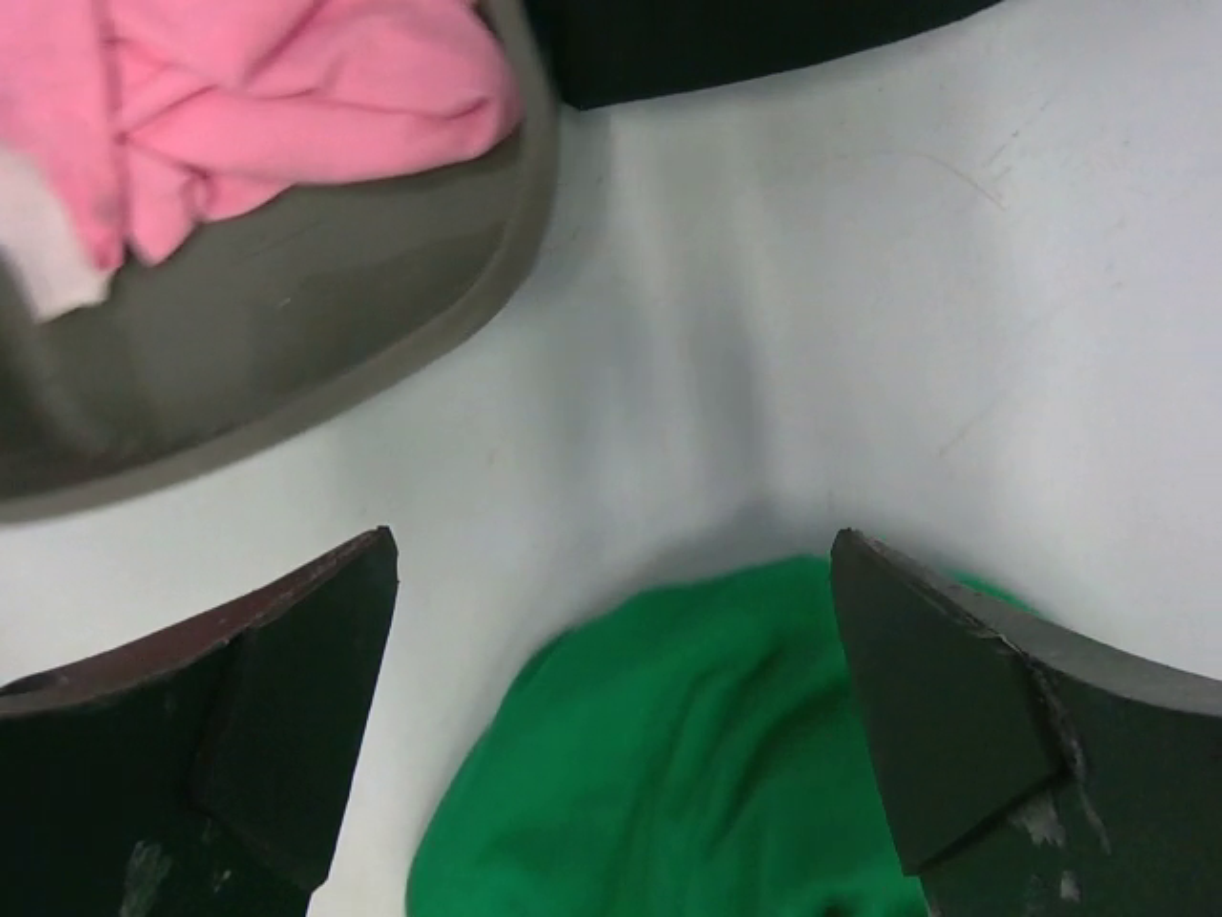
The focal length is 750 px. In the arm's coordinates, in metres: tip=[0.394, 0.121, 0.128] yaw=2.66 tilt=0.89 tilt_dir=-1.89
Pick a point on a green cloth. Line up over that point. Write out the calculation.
Green cloth: pixel (669, 765)
Spot straight below the gripper: (681, 504)
Error right in the image ≈ -0.002 m
Error up in the image ≈ -0.085 m
Image right, in the arm's axes = (cos(yaw), sin(yaw)) = (cos(2.66), sin(2.66)) = (-0.886, 0.463)
Image up, in the arm's axes = (-sin(yaw), cos(yaw)) = (-0.463, -0.886)
Move = error right · image right + error up · image up = -0.002 · (-0.886, 0.463) + (-0.085) · (-0.463, -0.886) = (0.041, 0.074) m
Goal = tip + move = (0.394, 0.121) + (0.041, 0.074) = (0.435, 0.195) m
Length of the move = √(0.041² + 0.074²) = 0.085 m
Lined up to begin with (within 0.02 m)? 0.085 ≥ 0.02, so no
